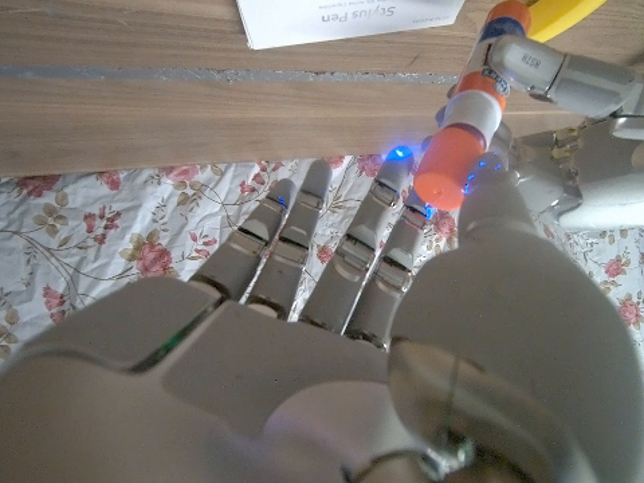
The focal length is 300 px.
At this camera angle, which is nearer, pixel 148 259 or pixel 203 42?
pixel 203 42

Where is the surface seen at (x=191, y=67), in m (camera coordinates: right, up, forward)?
(-0.125, 0.155, 0.310)

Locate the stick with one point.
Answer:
(455, 163)

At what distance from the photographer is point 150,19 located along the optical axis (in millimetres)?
252

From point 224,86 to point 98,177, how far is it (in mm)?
320

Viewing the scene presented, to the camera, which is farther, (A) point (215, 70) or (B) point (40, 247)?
(B) point (40, 247)

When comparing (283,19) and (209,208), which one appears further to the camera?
(209,208)

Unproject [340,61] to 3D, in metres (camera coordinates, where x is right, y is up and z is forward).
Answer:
(0.021, 0.181, 0.333)

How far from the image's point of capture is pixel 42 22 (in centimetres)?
24.4

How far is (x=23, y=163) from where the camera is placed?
0.45 meters

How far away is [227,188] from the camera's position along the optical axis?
0.57m

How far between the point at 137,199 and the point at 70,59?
28.3 cm

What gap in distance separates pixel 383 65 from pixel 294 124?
6.26 inches

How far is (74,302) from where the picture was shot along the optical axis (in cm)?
50.9

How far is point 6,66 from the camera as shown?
11.04 inches

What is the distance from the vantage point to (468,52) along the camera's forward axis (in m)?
0.35

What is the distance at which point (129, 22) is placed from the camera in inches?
9.94

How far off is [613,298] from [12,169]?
4.254 ft
